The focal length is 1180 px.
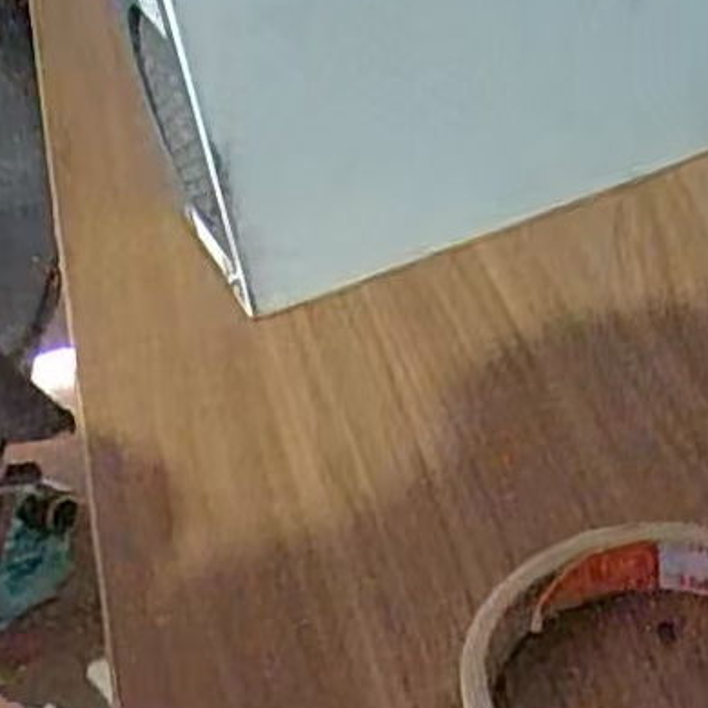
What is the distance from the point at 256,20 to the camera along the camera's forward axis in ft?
1.393

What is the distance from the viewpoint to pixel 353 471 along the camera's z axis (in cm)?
36.6

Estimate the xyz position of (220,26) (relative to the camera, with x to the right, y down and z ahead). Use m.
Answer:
(-0.046, -0.115, 0.438)

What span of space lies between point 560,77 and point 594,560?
0.242m

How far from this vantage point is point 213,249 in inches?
17.60

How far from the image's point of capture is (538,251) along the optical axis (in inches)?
16.77

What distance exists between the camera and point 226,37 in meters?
0.445

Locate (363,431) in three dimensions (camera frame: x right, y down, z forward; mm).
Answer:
(3, 25, 373)

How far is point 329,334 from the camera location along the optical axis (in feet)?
1.331

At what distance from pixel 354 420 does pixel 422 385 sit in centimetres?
2.4

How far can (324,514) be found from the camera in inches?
14.06

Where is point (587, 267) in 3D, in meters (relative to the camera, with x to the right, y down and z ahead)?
(0.082, -0.030, 0.415)

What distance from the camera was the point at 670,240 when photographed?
422mm

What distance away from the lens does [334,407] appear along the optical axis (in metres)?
0.380
